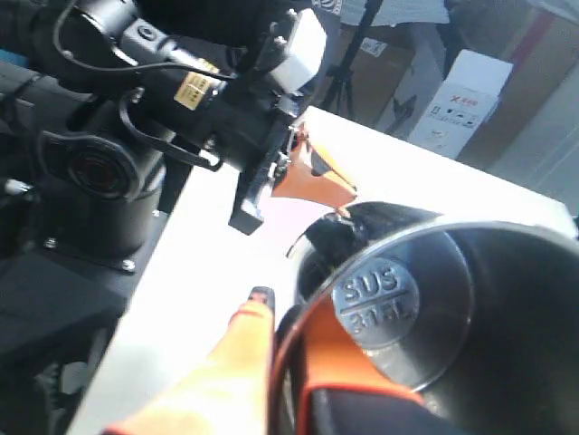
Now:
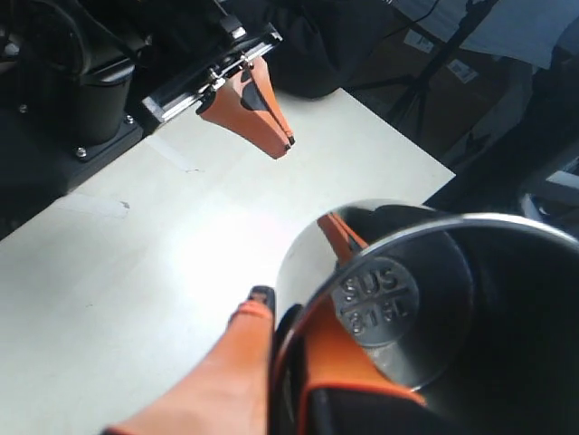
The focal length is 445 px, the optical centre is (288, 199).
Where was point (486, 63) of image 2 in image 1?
[390, 33]
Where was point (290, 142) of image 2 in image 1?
[356, 191]
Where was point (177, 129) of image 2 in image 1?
[191, 201]
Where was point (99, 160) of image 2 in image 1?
[146, 265]
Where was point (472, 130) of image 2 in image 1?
[396, 97]
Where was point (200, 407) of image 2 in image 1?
on the gripper
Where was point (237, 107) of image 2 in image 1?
[307, 177]
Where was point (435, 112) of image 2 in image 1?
[358, 90]
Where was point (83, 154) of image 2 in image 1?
[131, 266]
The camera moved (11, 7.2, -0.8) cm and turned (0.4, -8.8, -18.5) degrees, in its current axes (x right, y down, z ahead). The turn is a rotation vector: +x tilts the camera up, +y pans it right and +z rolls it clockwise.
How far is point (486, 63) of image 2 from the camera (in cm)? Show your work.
Match in image 1: (390, 33)
Lens distortion: small
Corrected for the turn = (390, 33) rotated by (-0.4, 8.8, 18.5) degrees = (515, 81)
Disparity in x = 515 - 486 = 29 px
Pixels from centre = 515 - 288 = 227 px
Depth = (focal length * move right - pixels from centre * move ahead) / disparity = (445 * 11 - 227 * (-0.8)) / 29 = (4895 - (-181.6)) / 29 = 5076.6 / 29 = 175.1 cm
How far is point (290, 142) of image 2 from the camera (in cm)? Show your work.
Match in image 1: (356, 191)
Lens distortion: small
Corrected for the turn = (356, 191) rotated by (-0.4, 8.8, 18.5) degrees = (425, 228)
Disparity in x = 425 - 290 = 135 px
Pixels from centre = 425 - 288 = 137 px
Depth = (focal length * move right - pixels from centre * move ahead) / disparity = (445 * 11 - 137 * (-0.8)) / 135 = (4895 - (-109.6)) / 135 = 5004.6 / 135 = 37.1 cm
